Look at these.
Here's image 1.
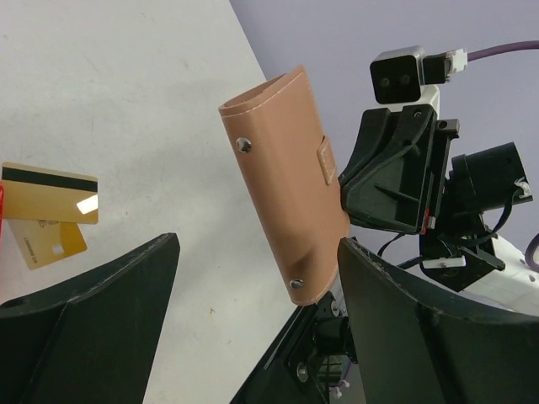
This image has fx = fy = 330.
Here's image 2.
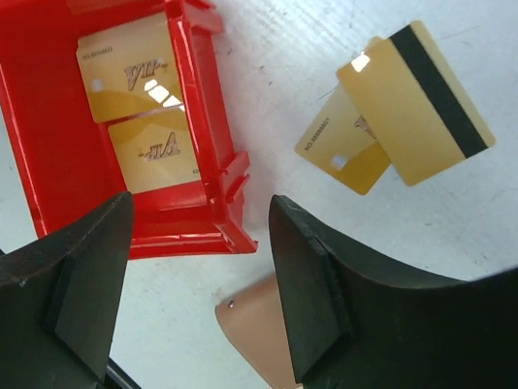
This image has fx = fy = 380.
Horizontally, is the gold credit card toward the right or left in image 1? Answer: Left.
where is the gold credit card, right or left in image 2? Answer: Right.
